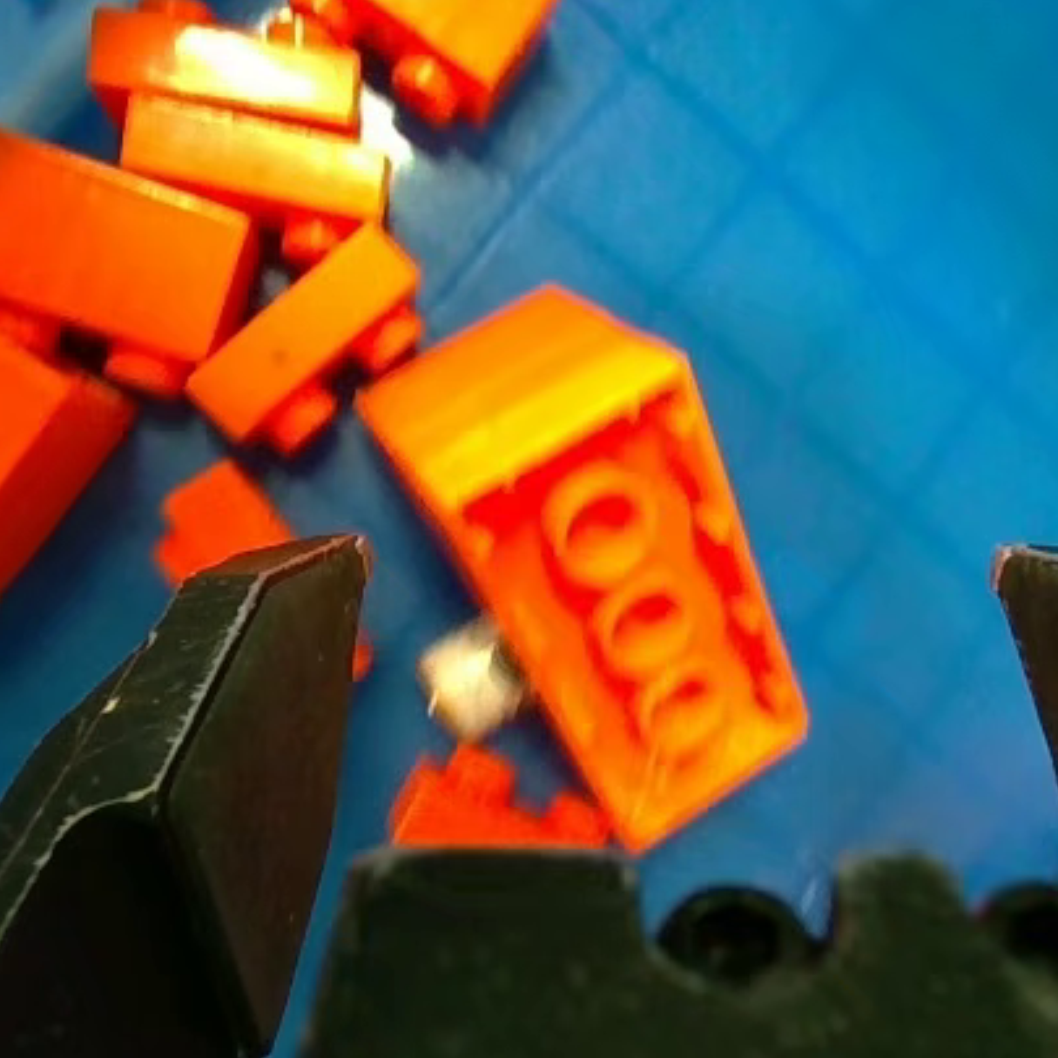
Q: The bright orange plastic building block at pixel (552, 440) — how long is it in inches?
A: 2.9
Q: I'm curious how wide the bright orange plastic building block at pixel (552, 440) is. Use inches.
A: 1.3
